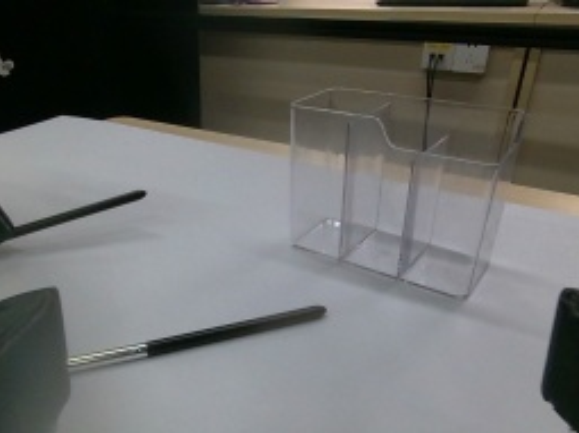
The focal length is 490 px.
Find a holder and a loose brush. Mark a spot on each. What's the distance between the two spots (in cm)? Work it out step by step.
Holder: at (398, 189), depth ≈ 28.6 cm
Loose brush: at (235, 329), depth ≈ 27.0 cm
Offset in the image plane ≈ 12.3 cm
Depth offset = 28.6 - 27.0 = 1.6 cm
Distance = sqrt(offset in the image plane^2 + depth offset^2) = sqrt(12.3^2 + 1.6^2) = 12.4 cm
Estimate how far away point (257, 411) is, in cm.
22.6
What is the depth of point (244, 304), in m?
0.30
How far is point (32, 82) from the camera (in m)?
1.12
